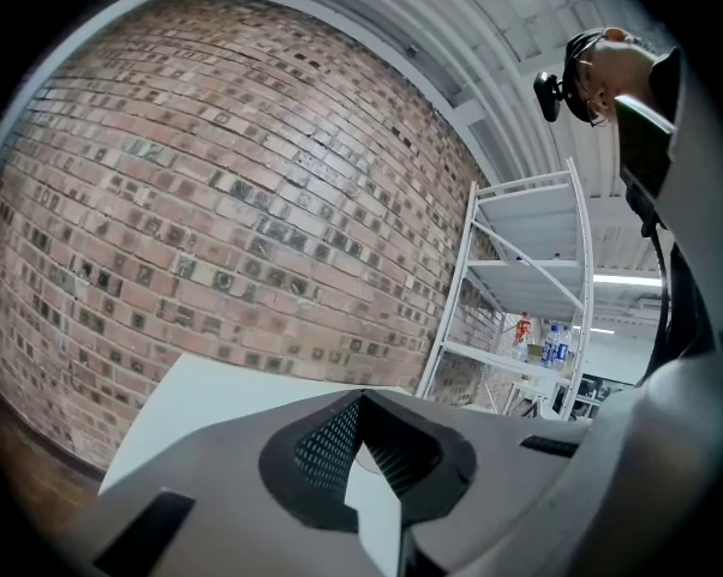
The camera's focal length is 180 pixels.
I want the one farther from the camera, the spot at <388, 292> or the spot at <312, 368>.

the spot at <388, 292>

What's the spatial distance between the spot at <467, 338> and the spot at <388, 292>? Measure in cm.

approx. 80.4 centimeters

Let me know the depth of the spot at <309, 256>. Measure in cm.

approx. 52.9 centimeters

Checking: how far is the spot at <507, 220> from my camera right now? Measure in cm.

approx. 93.7 centimeters

